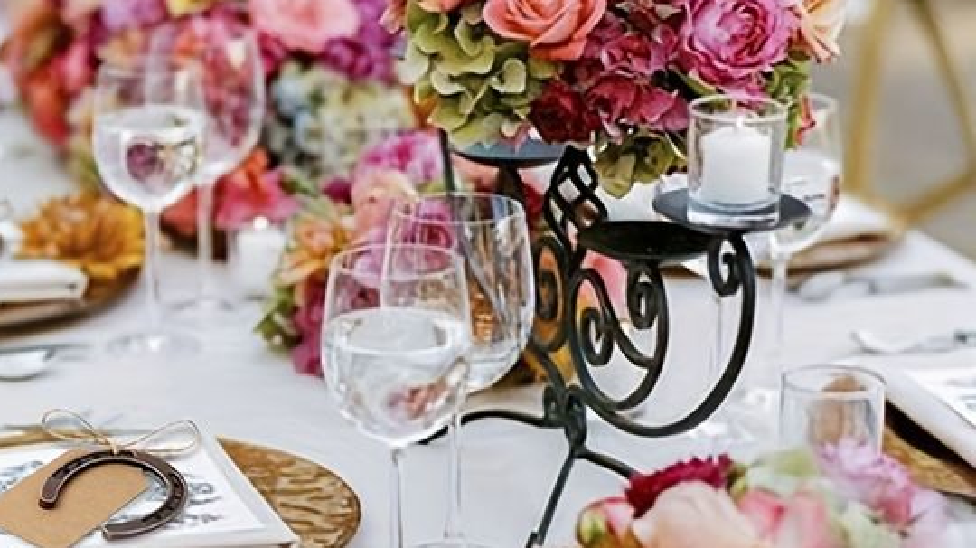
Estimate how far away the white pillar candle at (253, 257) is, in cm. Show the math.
Endpoints: (257, 217), (256, 299)
Physical span ≈ 6.4 cm
Apparent span = sqrt((257 - 256)^2 + (299 - 217)^2) = 82 px
Focal length ≈ 3190 px
Depth = focal length * physical span / apparent span = 3190 * 6.4 / 82 = 249.0 cm
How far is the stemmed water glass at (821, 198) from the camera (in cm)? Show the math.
Endpoints: (834, 100), (743, 432)
Physical span ≈ 23.8 cm
Apparent span = sqrt((834 - 743)^2 + (432 - 100)^2) = 344 px
Depth = focal length * physical span / apparent span = 3190 * 23.8 / 344 = 220.7 cm
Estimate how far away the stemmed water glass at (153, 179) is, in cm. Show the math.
Endpoints: (152, 59), (137, 352)
Physical span ≈ 21.3 cm
Apparent span = sqrt((152 - 137)^2 + (352 - 59)^2) = 293 px
Depth = focal length * physical span / apparent span = 3190 * 21.3 / 293 = 231.9 cm
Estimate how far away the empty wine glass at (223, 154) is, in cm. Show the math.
Endpoints: (201, 19), (229, 312)
Physical span ≈ 22.0 cm
Apparent span = sqrt((229 - 201)^2 + (312 - 19)^2) = 294 px
Depth = focal length * physical span / apparent span = 3190 * 22.0 / 294 = 238.7 cm
